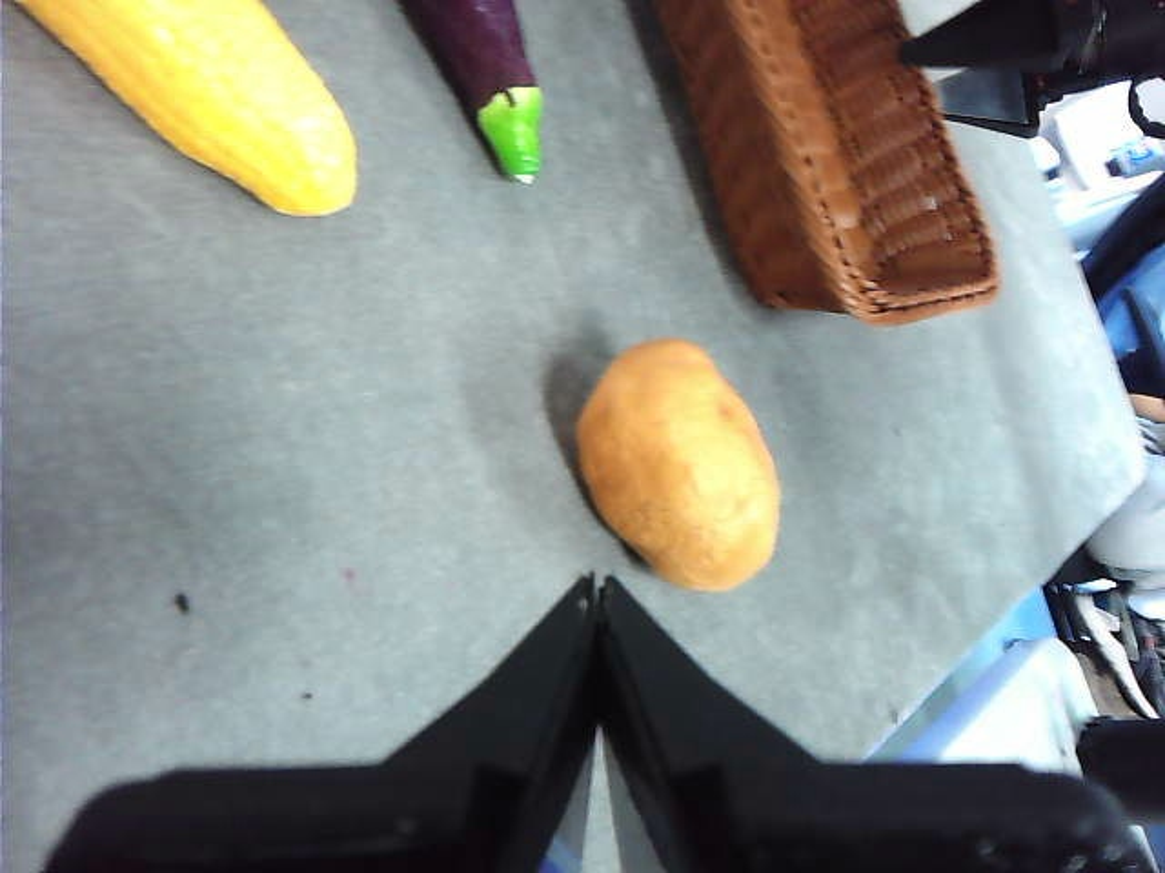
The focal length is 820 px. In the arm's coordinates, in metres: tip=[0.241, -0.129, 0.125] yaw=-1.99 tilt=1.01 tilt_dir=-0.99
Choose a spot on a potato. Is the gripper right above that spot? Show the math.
Potato: at (678, 464)
Spot straight below the gripper: (301, 689)
Error right in the image ≈ 0.095 m
Error up in the image ≈ 0.073 m
Image right, in the arm's axes = (cos(yaw), sin(yaw)) = (cos(-1.99), sin(-1.99)) = (-0.407, -0.913)
Image up, in the arm's axes = (-sin(yaw), cos(yaw)) = (0.913, -0.407)
Move = error right * image right + error up * image up = 0.095 * (-0.407, -0.913) + 0.073 * (0.913, -0.407) = (0.028, -0.116) m
Target = tip + move = (0.241, -0.129) + (0.028, -0.116) = (0.269, -0.245) m
Length of the move = sqrt(0.028^2 + (-0.116)^2) = 0.119 m
Lined up (within 0.02 m)? 0.119 >= 0.02, so no
